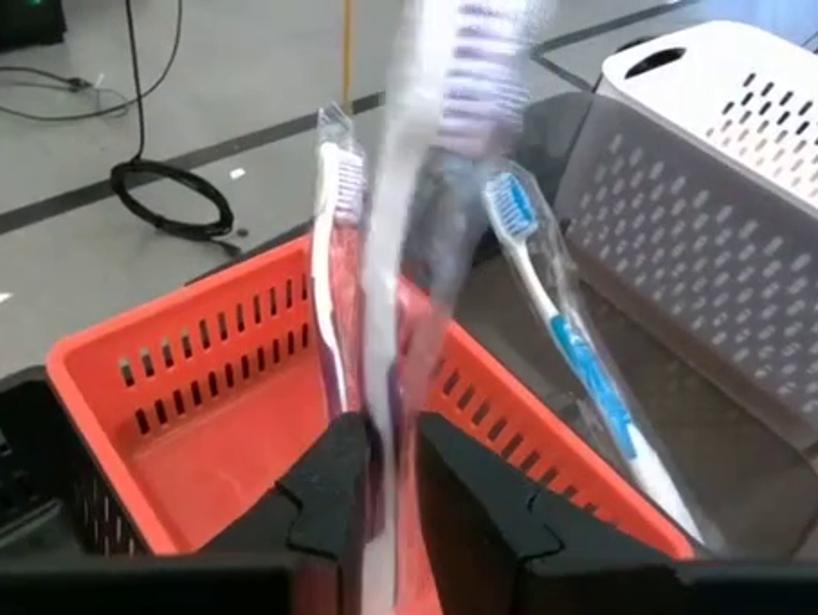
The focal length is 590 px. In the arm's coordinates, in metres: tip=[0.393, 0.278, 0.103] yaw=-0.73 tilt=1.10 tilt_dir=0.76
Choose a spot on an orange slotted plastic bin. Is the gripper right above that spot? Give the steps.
Orange slotted plastic bin: at (218, 368)
Going straight down, the gripper lands at: (386, 432)
Gap right in the picture ≈ -0.039 m
Gap up in the picture ≈ 0.071 m
Picture right, in the arm's axes = (cos(yaw), sin(yaw)) = (cos(-0.73), sin(-0.73)) = (0.745, -0.667)
Picture up, in the arm's axes = (-sin(yaw), cos(yaw)) = (0.667, 0.745)
Move = gap right × picture right + gap up × picture up = -0.039 × (0.745, -0.667) + 0.071 × (0.667, 0.745) = (0.018, 0.079) m
Goal = tip + move = (0.393, 0.278) + (0.018, 0.079) = (0.411, 0.357) m
Length of the move = √(0.018² + 0.079²) = 0.081 m
Lined up (within 0.02 m)? 0.081 ≥ 0.02, so no
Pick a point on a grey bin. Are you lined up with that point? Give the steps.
Grey bin: at (689, 415)
Going straight down, the gripper lands at: (386, 432)
Gap right in the picture ≈ 0.163 m
Gap up in the picture ≈ 0.084 m
Picture right, in the arm's axes = (cos(yaw), sin(yaw)) = (cos(-0.73), sin(-0.73)) = (0.745, -0.667)
Picture up, in the arm's axes = (-sin(yaw), cos(yaw)) = (0.667, 0.745)
Move = gap right × picture right + gap up × picture up = 0.163 × (0.745, -0.667) + 0.084 × (0.667, 0.745) = (0.177, -0.046) m
Goal = tip + move = (0.393, 0.278) + (0.177, -0.046) = (0.570, 0.232) m
Length of the move = √(0.177² + (-0.046)²) = 0.183 m
Lined up (within 0.02 m)? 0.183 ≥ 0.02, so no
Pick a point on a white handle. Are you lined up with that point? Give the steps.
White handle: at (381, 298)
Going straight down, the gripper lands at: (386, 432)
Gap right in the picture ≈ -0.003 m
Gap up in the picture ≈ 0.017 m
Picture right, in the arm's axes = (cos(yaw), sin(yaw)) = (cos(-0.73), sin(-0.73)) = (0.745, -0.667)
Picture up, in the arm's axes = (-sin(yaw), cos(yaw)) = (0.667, 0.745)
Move = gap right × picture right + gap up × picture up = -0.003 × (0.745, -0.667) + 0.017 × (0.667, 0.745) = (0.009, 0.015) m
Goal = tip + move = (0.393, 0.278) + (0.009, 0.015) = (0.402, 0.293) m
Length of the move = √(0.009² + 0.015²) = 0.017 m
Lined up (within 0.02 m)? 0.017 < 0.02, so yes
